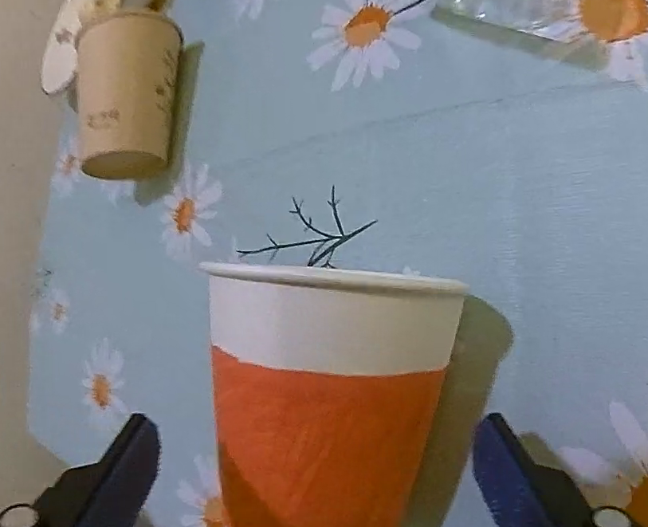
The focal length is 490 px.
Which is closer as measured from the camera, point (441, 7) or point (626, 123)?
point (626, 123)

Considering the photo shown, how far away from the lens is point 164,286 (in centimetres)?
25.5

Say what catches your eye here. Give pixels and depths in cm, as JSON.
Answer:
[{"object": "cup", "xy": [325, 430], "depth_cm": 10.5}]

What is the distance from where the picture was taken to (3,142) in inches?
23.35

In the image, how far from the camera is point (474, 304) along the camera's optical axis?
0.485ft

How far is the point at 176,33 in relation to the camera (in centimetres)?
26.3

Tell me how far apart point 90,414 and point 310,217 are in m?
0.22

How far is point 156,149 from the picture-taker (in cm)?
25.0

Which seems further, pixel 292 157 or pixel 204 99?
pixel 204 99

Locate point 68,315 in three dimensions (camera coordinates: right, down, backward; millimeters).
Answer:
(-196, 37, -337)

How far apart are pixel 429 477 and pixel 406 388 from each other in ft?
0.19

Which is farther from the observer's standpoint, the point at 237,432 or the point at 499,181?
the point at 499,181

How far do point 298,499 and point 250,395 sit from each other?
1.11 inches

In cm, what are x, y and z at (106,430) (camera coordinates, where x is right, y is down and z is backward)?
(-13.9, 10.6, -27.8)

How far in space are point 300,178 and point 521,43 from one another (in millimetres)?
104

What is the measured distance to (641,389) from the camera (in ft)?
0.36

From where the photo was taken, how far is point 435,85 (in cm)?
16.9

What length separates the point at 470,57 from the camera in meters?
0.16
